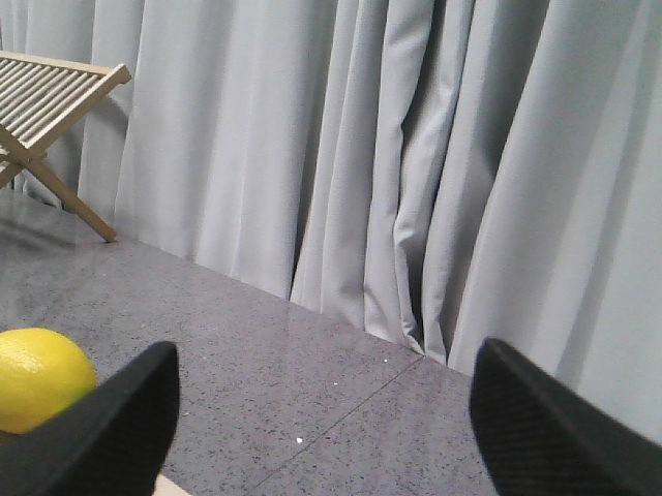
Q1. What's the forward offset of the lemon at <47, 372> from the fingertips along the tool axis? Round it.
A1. around 16 cm

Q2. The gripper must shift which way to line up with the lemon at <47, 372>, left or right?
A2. left

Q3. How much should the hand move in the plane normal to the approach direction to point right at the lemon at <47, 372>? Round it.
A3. left 17 cm, then down 11 cm

